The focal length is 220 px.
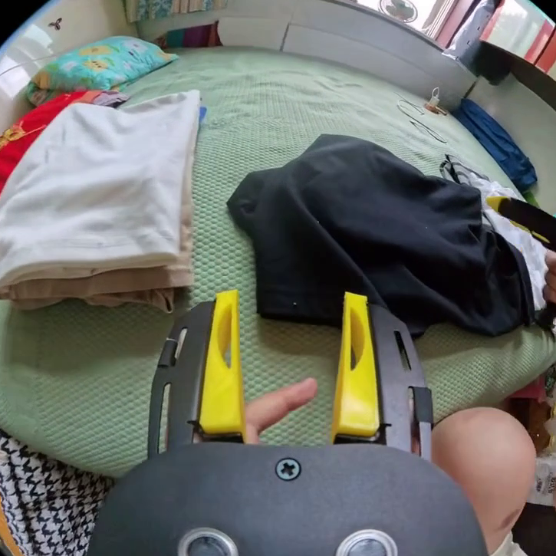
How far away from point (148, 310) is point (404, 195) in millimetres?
393

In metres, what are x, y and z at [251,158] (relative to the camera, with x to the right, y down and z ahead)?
(-0.044, -0.188, 0.313)

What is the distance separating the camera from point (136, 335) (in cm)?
19.8

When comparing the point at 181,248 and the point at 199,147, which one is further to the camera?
the point at 199,147

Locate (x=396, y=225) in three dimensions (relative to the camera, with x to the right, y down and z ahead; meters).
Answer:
(0.151, -0.072, 0.248)

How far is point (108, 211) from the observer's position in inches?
6.38

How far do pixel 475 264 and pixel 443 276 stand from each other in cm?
7.0

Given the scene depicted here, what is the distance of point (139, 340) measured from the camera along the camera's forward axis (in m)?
0.196

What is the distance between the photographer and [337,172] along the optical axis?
270 millimetres

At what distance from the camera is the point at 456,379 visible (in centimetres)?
21.9

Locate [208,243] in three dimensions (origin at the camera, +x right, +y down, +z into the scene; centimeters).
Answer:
(-8.1, -4.1, 24.4)

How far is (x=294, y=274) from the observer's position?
8.64 inches

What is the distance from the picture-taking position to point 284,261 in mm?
222

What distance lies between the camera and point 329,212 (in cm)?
23.3

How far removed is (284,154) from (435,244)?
0.268 m

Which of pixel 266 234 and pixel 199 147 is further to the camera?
pixel 199 147

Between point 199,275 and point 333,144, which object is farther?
point 333,144

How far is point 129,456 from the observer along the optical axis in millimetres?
148

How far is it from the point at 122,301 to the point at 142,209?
0.104 m

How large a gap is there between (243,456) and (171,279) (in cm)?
17.8

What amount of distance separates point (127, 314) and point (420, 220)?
0.406 m
